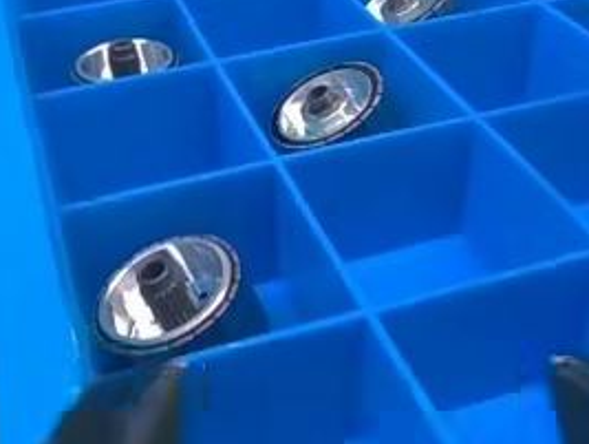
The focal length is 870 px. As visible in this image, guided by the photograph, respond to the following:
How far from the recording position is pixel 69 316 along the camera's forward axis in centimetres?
15.1

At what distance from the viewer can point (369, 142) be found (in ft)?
0.707

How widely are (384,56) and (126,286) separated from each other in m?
0.115

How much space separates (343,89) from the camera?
254 millimetres

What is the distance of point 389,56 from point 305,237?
8.9 centimetres

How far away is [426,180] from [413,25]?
0.063 m

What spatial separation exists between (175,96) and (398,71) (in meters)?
0.065

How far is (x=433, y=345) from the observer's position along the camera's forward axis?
0.176 meters

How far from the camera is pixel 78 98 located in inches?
9.61

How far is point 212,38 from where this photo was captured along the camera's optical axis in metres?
0.304

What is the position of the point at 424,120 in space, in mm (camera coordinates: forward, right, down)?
(245, 36, -28)

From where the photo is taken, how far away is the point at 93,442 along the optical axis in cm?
7.9

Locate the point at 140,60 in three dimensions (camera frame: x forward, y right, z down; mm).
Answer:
(281, -49, -51)

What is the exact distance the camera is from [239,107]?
0.235m

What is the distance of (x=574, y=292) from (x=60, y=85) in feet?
0.609

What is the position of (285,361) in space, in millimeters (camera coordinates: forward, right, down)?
(165, -2, 27)

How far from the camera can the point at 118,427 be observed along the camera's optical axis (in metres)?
0.082

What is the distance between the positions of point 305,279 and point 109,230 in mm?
47
